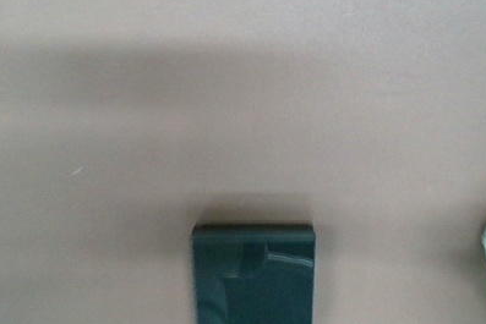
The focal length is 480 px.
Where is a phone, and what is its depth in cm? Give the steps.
Position in the image: (252, 287)
Edge pixels: (194, 288), (314, 288)
Size in the image = 314 - 194 = 120 px
Actual size: about 6.9 cm
Depth = focal length * actual size / size in the image = 480 * 6.9 / 120 = 27.6 cm
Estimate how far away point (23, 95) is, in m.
0.251
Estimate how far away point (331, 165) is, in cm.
26.5
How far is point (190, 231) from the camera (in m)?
0.278
